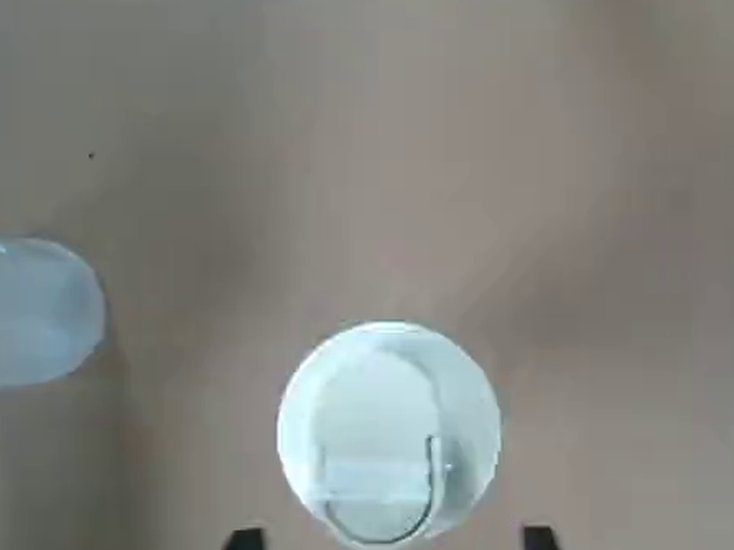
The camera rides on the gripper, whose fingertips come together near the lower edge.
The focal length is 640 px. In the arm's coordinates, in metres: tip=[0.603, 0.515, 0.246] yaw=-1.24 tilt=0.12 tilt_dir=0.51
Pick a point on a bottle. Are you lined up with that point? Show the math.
Bottle: at (0, 312)
Spot straight below the gripper: (406, 512)
Offset right in the picture ≈ -0.207 m
Offset up in the picture ≈ 0.062 m
Picture right, in the arm's axes = (cos(yaw), sin(yaw)) = (cos(-1.24), sin(-1.24)) = (0.325, -0.946)
Picture up, in the arm's axes = (-sin(yaw), cos(yaw)) = (0.946, 0.325)
Move = offset right × picture right + offset up × picture up = -0.207 × (0.325, -0.946) + 0.062 × (0.946, 0.325) = (-0.009, 0.216) m
Goal = tip + move = (0.603, 0.515) + (-0.009, 0.216) = (0.594, 0.731) m
Distance to move = √((-0.009)² + 0.216²) = 0.216 m
Lined up (within 0.02 m)? 0.216 ≥ 0.02, so no
